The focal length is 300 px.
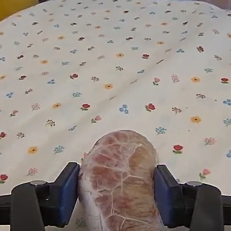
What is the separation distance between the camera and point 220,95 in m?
0.234

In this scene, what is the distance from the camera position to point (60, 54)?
315 mm

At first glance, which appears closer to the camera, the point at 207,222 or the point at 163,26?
the point at 207,222

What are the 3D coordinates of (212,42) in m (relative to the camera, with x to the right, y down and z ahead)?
(0.099, -0.073, 0.283)

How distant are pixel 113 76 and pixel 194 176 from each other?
12.9cm

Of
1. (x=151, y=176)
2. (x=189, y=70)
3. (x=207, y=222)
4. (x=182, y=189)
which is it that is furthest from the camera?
(x=189, y=70)

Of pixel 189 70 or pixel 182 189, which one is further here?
pixel 189 70

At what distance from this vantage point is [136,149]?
143 mm

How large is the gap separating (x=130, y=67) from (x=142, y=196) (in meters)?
0.178

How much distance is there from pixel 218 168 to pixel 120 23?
0.239 metres

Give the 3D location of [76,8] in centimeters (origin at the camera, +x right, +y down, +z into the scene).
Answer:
(-5.7, -15.4, 40.9)

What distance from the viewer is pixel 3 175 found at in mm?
198

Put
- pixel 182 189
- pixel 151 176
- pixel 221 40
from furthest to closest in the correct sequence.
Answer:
pixel 221 40
pixel 151 176
pixel 182 189

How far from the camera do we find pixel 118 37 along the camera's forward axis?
32.9 centimetres

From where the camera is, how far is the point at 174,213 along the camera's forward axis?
3.72 inches

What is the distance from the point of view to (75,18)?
1.251 ft

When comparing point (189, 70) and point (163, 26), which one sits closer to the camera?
point (189, 70)

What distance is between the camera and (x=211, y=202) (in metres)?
0.083

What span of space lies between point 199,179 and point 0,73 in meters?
0.232

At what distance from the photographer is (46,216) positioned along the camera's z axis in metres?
0.096

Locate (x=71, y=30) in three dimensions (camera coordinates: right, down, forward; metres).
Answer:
(-0.055, -0.104, 0.355)

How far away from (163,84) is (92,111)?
0.064 metres

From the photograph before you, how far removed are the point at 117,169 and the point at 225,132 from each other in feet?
0.350
